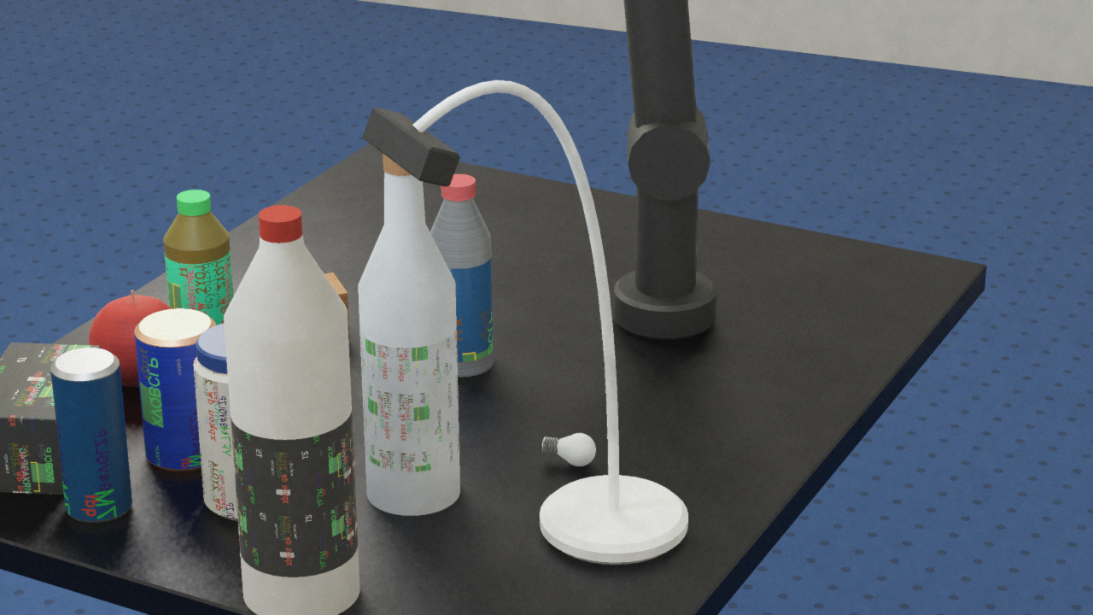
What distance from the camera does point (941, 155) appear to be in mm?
4306

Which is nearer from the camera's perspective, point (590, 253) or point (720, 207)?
point (590, 253)

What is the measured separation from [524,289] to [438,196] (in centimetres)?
24.7

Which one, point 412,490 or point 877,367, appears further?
point 877,367

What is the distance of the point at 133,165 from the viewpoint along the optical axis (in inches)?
168.52

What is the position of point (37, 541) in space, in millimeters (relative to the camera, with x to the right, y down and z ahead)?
(-400, 184, 1840)

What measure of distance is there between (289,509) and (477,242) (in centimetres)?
42.5

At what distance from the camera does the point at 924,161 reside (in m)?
4.284

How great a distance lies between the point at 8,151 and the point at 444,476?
8.761 feet

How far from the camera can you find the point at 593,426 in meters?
2.007

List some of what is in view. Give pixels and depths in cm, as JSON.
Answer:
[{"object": "bulb", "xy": [571, 448], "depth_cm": 193.0}]

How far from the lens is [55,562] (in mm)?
1824

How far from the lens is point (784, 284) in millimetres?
2266

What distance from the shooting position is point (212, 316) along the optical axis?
214.6 centimetres

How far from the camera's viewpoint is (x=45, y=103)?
456.9cm

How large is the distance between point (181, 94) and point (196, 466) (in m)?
2.767

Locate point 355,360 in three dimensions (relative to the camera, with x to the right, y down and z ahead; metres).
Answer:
(-0.173, 0.048, 2.123)

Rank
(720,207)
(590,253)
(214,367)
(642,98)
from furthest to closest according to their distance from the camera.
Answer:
(720,207), (590,253), (642,98), (214,367)
